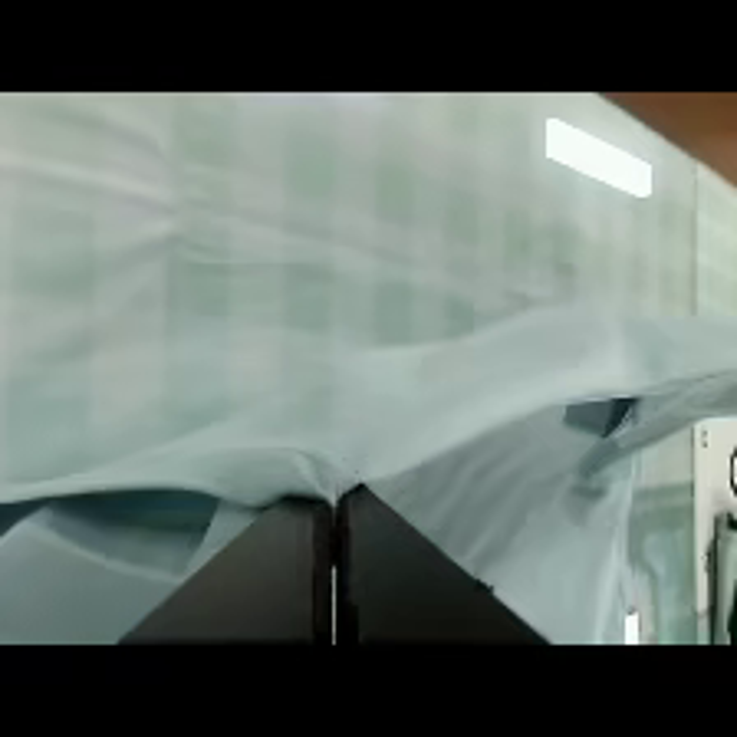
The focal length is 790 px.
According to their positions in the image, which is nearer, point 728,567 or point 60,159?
point 60,159

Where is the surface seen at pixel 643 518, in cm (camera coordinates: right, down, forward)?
(30.5, 14.0, 80.3)

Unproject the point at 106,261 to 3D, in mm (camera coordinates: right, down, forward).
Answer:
(-112, -57, 373)

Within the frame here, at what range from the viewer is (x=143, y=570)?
373 mm

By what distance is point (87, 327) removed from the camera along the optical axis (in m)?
0.363

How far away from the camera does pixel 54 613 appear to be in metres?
0.343

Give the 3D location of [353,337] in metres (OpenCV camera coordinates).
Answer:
(0.006, -0.027, 0.493)

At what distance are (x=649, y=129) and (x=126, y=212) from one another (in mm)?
650

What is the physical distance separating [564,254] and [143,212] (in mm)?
422

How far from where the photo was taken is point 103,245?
37.3cm

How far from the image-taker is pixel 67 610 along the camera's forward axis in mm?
347

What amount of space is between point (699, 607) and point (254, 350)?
708 millimetres

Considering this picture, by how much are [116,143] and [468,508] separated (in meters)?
0.349

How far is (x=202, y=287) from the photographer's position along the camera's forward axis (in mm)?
412

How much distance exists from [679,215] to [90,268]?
0.733m

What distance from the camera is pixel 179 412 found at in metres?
0.397

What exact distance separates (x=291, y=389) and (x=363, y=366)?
6.5cm

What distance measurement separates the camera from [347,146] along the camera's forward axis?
497mm

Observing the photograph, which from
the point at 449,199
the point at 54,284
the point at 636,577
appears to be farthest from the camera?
the point at 636,577

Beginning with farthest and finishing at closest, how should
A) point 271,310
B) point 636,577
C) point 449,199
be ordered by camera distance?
point 636,577, point 449,199, point 271,310

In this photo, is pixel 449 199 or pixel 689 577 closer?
pixel 449 199

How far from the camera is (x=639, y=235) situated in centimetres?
80.8

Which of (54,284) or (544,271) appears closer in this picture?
(54,284)
